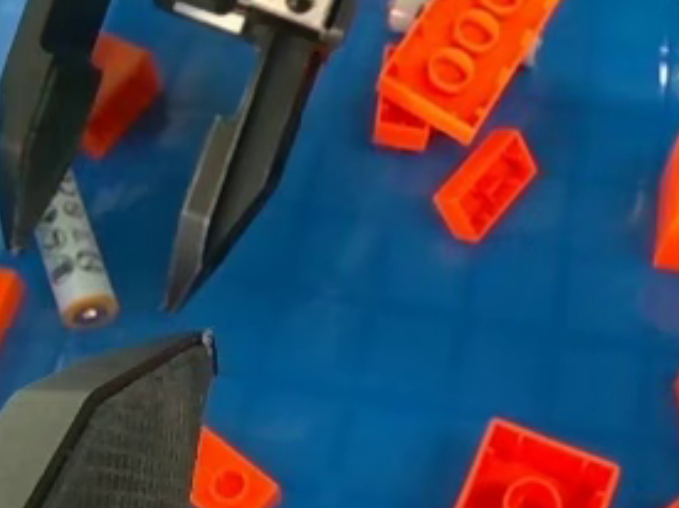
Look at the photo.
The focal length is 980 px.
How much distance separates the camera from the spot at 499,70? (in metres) around 0.267 metres
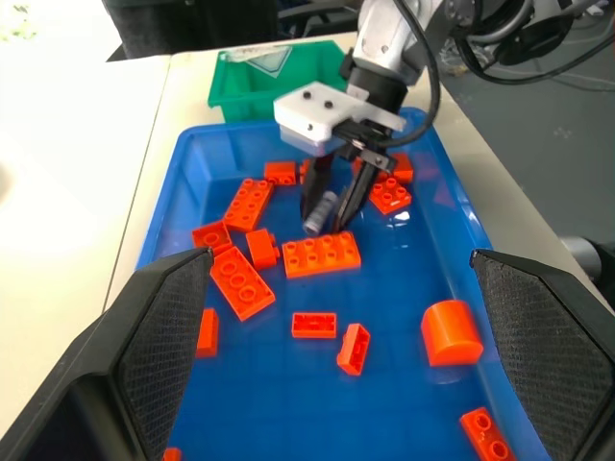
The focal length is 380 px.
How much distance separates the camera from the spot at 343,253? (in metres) around 0.298 metres
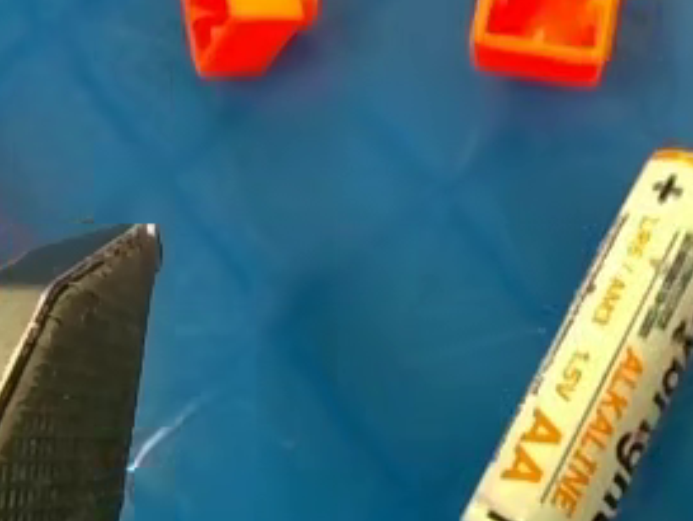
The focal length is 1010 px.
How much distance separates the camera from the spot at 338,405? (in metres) around 0.124 metres
